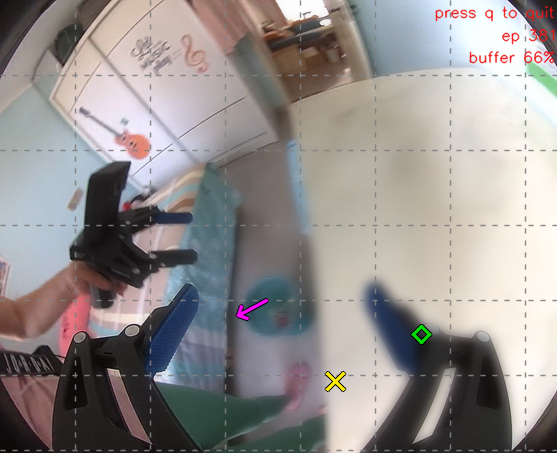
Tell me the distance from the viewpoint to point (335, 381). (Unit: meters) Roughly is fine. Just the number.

0.17

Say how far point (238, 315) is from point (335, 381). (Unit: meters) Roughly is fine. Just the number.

1.01

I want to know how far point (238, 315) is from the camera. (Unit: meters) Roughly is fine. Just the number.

1.08

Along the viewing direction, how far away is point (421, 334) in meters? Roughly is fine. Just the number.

0.06

